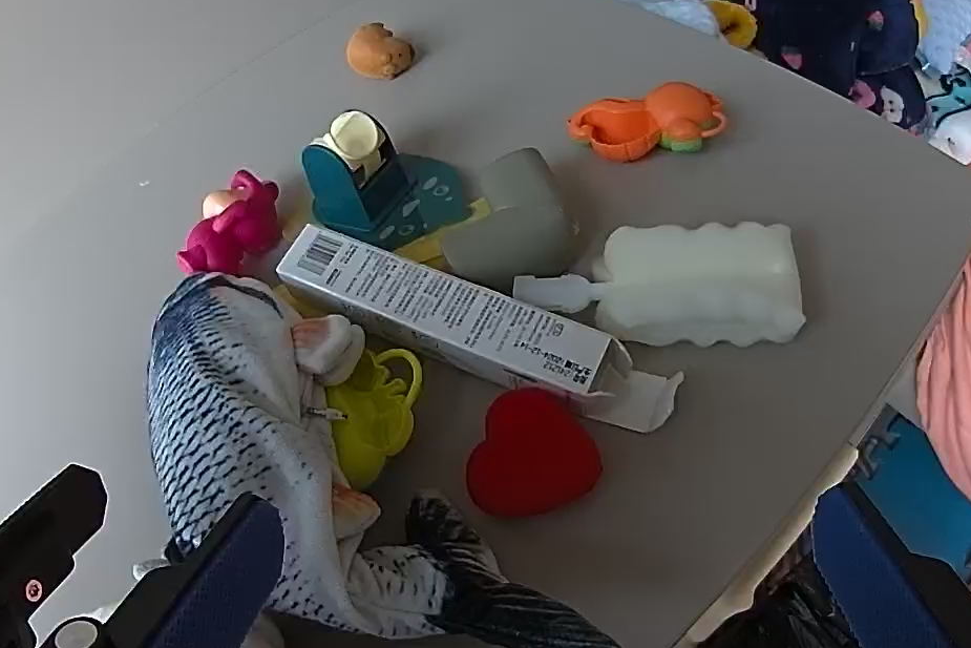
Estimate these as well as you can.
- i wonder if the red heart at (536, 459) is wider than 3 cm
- yes
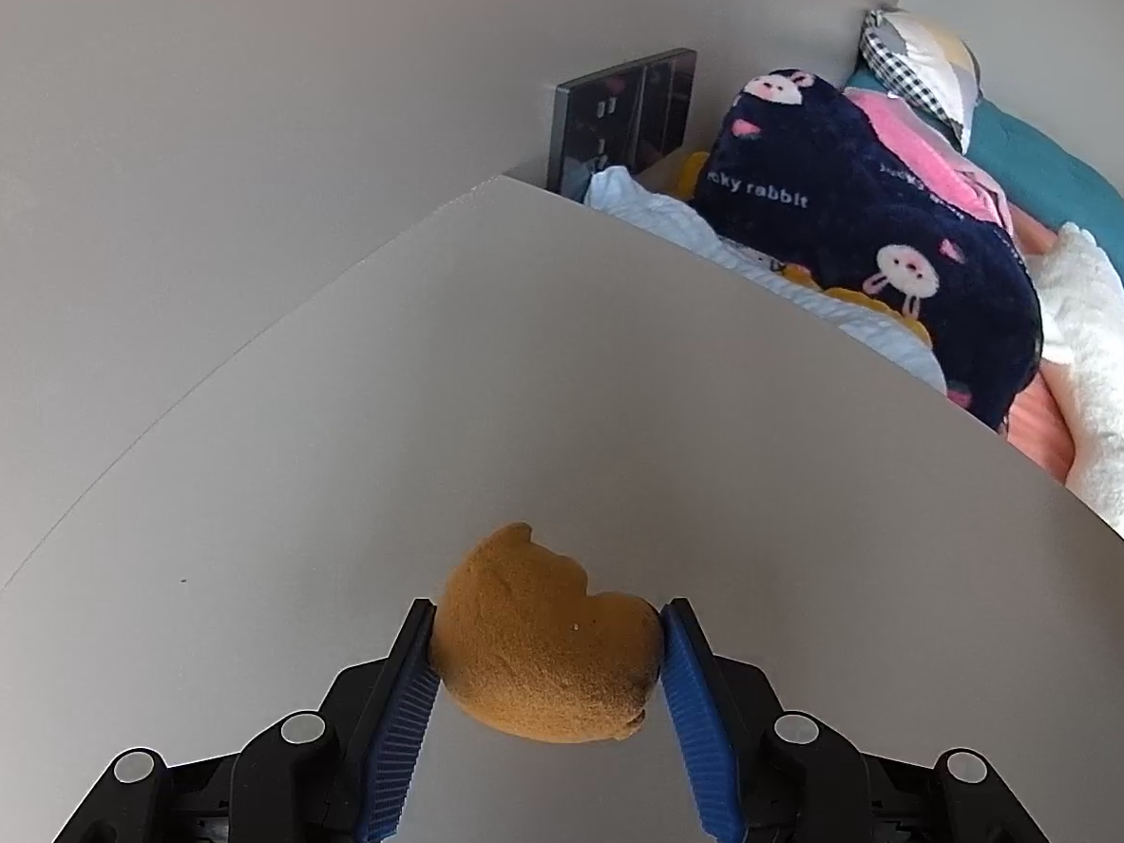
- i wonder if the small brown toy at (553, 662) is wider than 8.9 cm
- no
